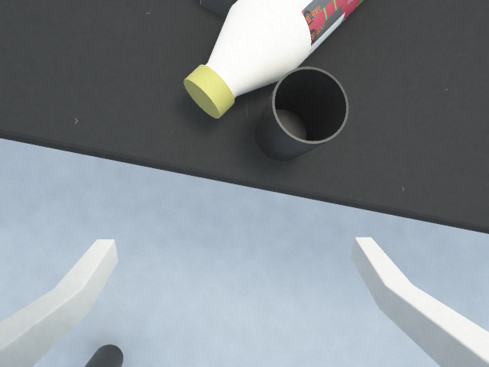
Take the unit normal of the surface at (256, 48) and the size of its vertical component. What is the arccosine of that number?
27 deg
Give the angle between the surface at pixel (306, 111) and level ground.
87 deg
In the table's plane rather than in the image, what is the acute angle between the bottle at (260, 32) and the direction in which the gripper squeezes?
47 deg
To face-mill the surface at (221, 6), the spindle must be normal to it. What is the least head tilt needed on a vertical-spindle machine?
90 deg
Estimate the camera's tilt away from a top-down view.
10 deg
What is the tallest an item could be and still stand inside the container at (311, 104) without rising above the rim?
2 inches
